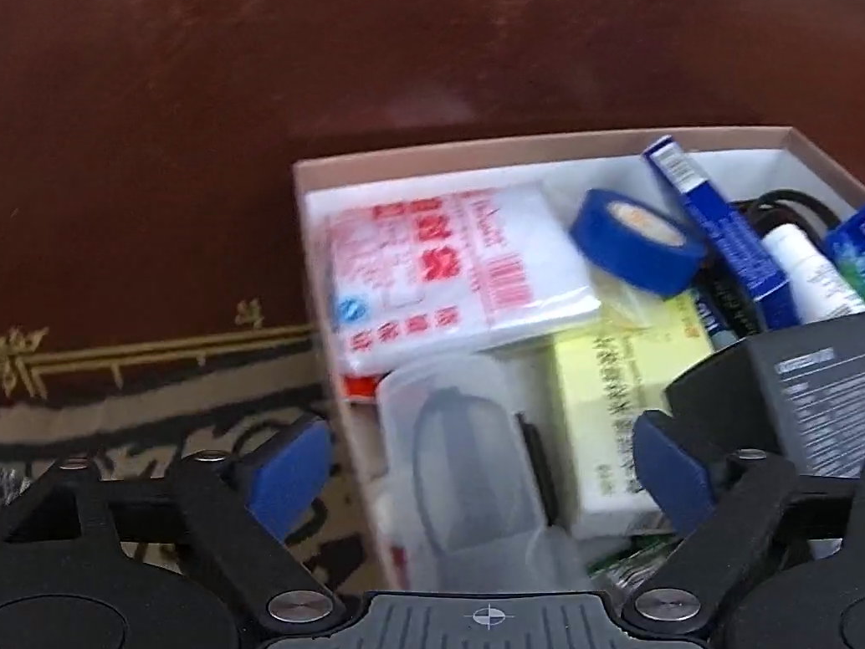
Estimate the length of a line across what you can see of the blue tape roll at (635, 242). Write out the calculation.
Physical size ≈ 5.4 cm
Edge pixels: (577, 214), (696, 275)
Size in pixels = √((696 − 577)² + (275 − 214)²) = 134 px
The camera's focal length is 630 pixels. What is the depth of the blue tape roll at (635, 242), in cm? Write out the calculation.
Depth = focal length × physical size / size in pixels = 630 × 5.4 / 134 = 25.4 cm
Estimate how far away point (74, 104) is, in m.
0.221
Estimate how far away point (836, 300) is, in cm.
23.7
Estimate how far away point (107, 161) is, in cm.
24.2
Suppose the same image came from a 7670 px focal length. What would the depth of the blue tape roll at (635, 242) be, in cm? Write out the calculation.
Depth = focal length × physical size / size in pixels = 7670 × 5.4 / 134 = 309.1 cm
